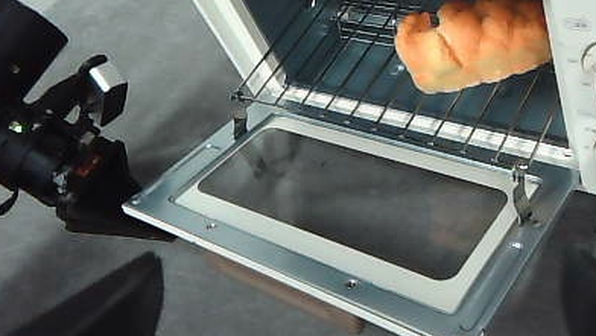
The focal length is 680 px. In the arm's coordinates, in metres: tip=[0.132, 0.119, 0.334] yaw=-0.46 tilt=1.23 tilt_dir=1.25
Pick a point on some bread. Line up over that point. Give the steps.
Bread: pixel (488, 40)
Going straight down, the gripper lands: below the image
Error right in the image ≈ 0.020 m
Error up in the image ≈ 0.280 m
Image right, in the arm's axes = (cos(yaw), sin(yaw)) = (cos(-0.46), sin(-0.46)) = (0.896, -0.444)
Image up, in the arm's axes = (-sin(yaw), cos(yaw)) = (0.444, 0.896)
Move = error right · image right + error up · image up = 0.020 · (0.896, -0.444) + 0.280 · (0.444, 0.896) = (0.142, 0.242) m
Goal = tip + move = (0.132, 0.119) + (0.142, 0.242) = (0.274, 0.361) m
Length of the move = √(0.142² + 0.242²) = 0.281 m
Lined up to begin with (within 0.02 m)? 0.281 ≥ 0.02, so no
